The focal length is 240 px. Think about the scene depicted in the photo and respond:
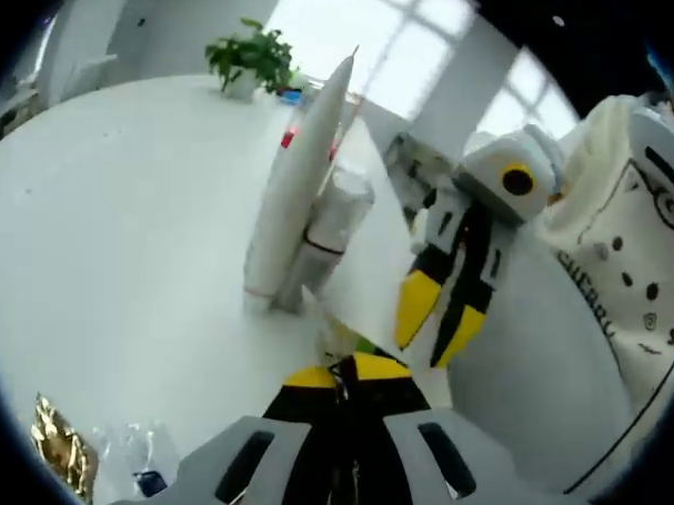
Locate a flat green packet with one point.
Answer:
[351, 343]

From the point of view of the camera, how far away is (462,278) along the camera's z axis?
6.81 inches

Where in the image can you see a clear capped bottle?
(337, 226)

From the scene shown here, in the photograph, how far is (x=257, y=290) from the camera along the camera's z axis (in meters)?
0.157

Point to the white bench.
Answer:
(123,238)

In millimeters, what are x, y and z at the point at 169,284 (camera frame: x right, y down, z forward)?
(-139, 27, 159)

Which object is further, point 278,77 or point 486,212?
point 278,77

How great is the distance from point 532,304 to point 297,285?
0.896 feet

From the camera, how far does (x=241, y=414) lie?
117 millimetres

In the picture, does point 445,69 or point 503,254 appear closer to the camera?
point 503,254

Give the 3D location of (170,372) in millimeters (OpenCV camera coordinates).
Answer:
(-111, 80, 113)

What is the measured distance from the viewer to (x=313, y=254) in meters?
0.151

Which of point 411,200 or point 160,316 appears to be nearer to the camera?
point 160,316

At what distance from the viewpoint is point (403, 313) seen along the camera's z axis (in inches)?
5.43

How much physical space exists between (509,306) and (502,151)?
215 millimetres

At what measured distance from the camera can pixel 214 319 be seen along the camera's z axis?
159 mm

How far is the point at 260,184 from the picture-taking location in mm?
328

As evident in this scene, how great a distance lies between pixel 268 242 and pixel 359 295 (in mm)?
145

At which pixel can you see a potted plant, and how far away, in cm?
(251,58), 57.0 cm

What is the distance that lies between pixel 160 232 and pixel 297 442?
0.229m

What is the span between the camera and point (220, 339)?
150 millimetres

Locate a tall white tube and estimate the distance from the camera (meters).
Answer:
[301,171], 0.100 meters
